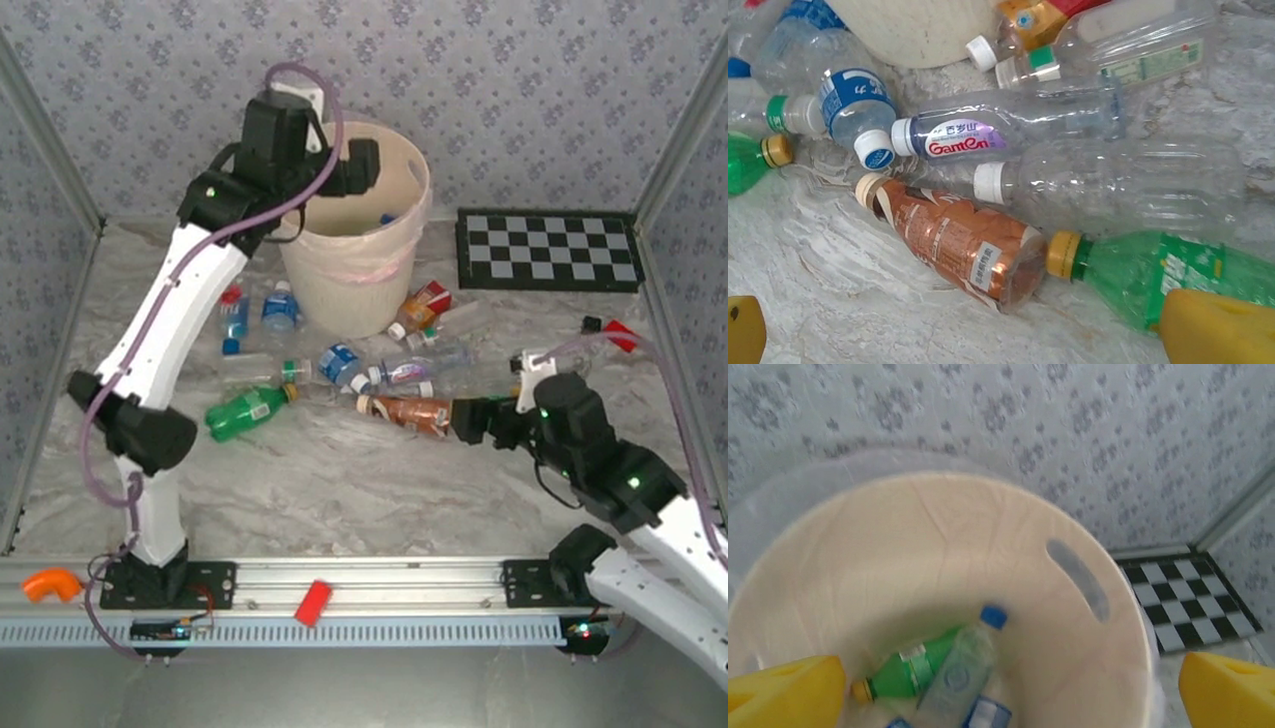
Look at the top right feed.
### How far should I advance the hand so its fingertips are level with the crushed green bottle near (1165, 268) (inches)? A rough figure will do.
4 in

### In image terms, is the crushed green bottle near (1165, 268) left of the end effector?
No

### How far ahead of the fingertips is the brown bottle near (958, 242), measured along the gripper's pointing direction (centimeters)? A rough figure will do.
14 cm

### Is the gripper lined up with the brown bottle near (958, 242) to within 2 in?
No

